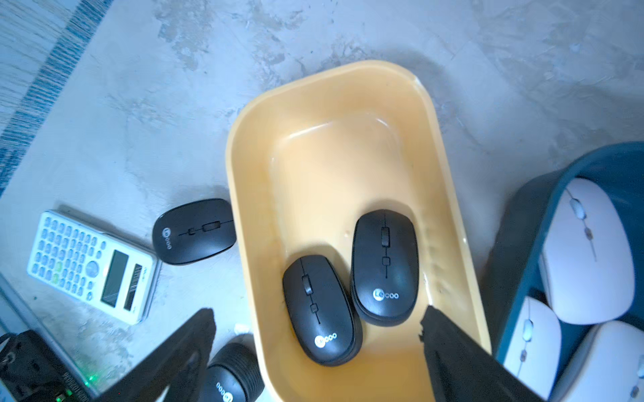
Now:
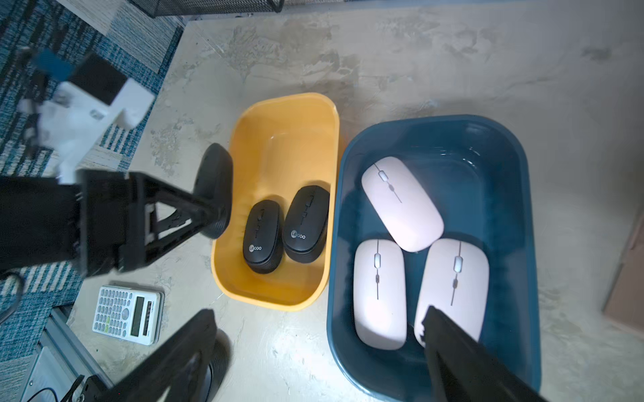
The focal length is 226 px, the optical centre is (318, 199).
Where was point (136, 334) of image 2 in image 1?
[111, 303]
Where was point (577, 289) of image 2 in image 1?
out of view
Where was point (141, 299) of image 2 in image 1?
[122, 257]
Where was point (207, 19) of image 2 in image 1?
out of view
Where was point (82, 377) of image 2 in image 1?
[10, 335]
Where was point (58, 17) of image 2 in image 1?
out of view
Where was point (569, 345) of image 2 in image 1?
out of view
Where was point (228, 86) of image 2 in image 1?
out of view
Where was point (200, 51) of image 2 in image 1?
out of view
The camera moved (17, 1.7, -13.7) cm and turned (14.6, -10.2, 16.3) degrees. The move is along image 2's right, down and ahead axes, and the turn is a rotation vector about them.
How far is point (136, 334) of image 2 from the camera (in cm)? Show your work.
Same point in image 1: (111, 303)
Lens distortion: small, but non-square pixels can throw off triangulation
Estimated depth ≈ 38.8 cm
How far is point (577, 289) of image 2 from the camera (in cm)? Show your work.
Same point in image 1: out of view, so can't triangulate
Estimated depth ≈ 21.2 cm
